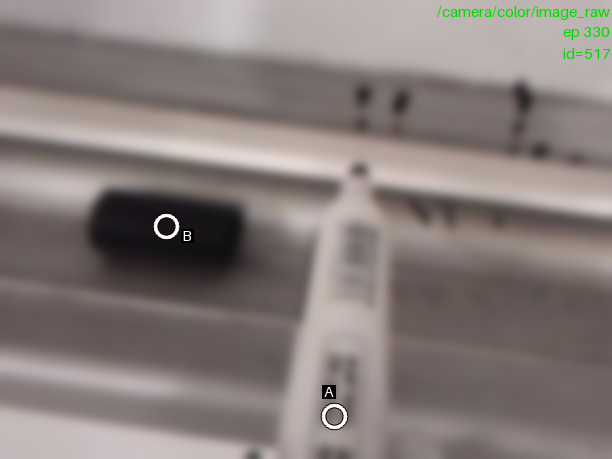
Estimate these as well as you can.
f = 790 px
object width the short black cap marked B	1.7 centimeters.
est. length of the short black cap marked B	3.6 centimeters.
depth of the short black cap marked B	18.1 centimeters.
